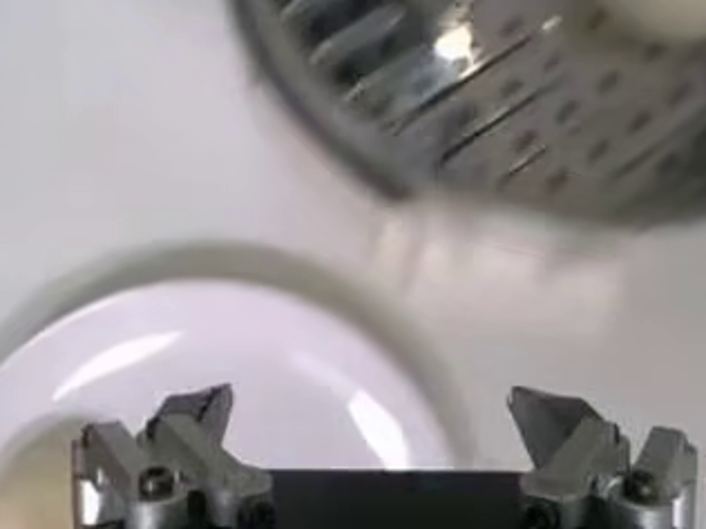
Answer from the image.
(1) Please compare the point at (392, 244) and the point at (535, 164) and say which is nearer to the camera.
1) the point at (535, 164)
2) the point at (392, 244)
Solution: 1
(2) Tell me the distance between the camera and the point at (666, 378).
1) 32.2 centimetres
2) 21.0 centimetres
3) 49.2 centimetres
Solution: 3
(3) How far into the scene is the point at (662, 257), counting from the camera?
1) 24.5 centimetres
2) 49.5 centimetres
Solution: 2
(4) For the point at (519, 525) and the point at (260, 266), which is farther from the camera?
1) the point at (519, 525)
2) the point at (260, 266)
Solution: 2
